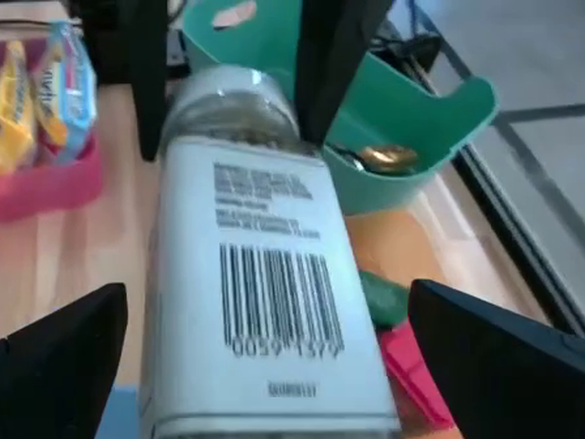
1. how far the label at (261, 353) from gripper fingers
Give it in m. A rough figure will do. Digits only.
0.04
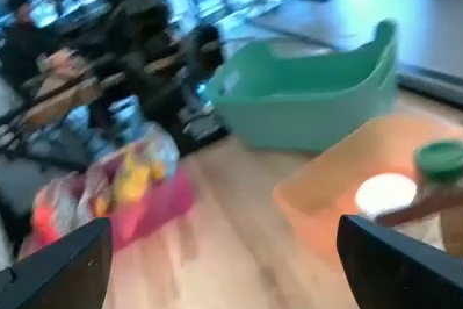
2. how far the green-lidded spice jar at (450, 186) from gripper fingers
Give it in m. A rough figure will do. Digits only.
0.23
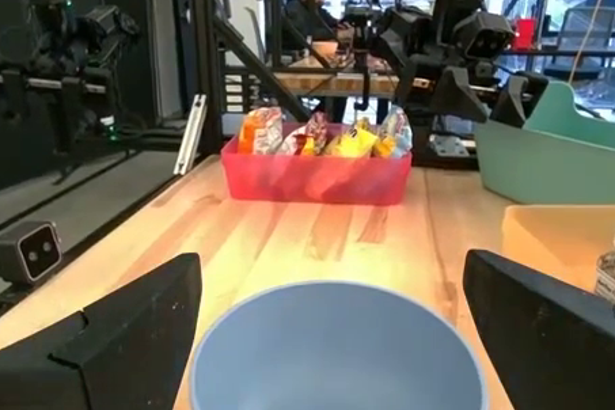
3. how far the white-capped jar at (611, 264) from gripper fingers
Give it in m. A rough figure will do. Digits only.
0.27
